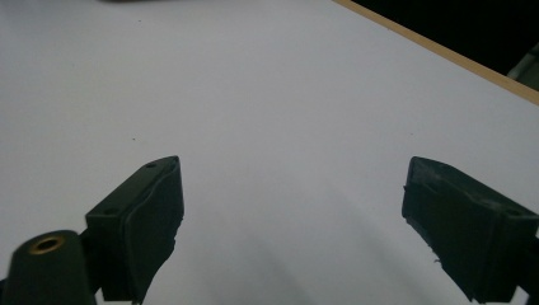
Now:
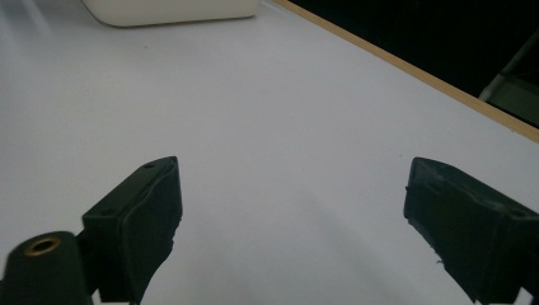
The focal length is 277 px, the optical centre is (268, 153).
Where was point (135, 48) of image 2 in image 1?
[129, 26]
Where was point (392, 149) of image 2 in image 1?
[403, 132]
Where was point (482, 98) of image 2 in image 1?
[511, 76]
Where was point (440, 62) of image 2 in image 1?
[465, 40]
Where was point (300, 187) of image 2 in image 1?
[297, 173]
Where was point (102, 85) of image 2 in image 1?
[92, 65]
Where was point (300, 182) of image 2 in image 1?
[298, 168]
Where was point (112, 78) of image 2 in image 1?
[103, 57]
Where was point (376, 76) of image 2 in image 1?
[390, 53]
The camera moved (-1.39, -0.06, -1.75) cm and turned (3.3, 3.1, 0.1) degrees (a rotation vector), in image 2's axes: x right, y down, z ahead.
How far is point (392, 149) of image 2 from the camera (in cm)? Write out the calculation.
Same point in image 1: (403, 132)
Lens distortion: small
Without the rotation = (403, 132) rotated by (-3.3, -3.1, -0.1) degrees = (385, 148)
Disparity in x = 385 - 392 = -7 px, too small to triangulate
Depth by eye ≈ 25.5 cm
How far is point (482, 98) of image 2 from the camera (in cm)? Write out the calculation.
Same point in image 1: (511, 76)
Lens distortion: small
Without the rotation = (511, 76) rotated by (-3.3, -3.1, -0.1) degrees = (482, 96)
Disparity in y = 96 - 98 = -2 px, too small to triangulate
Depth by eye ≈ 137.8 cm
